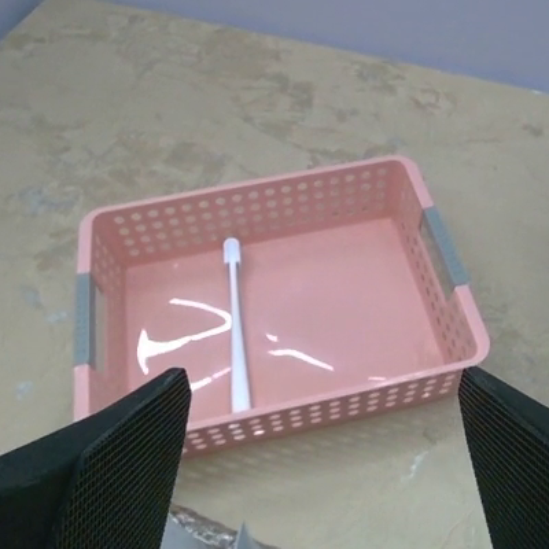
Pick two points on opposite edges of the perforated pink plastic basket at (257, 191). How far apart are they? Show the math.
Real size ≈ 30.0 cm
Opposite edges: (74, 344), (465, 272)
Size in the image = √((465 − 74)² + (344 − 272)²) = 398 px
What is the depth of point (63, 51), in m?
0.779
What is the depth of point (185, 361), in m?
0.513
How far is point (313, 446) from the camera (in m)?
0.472
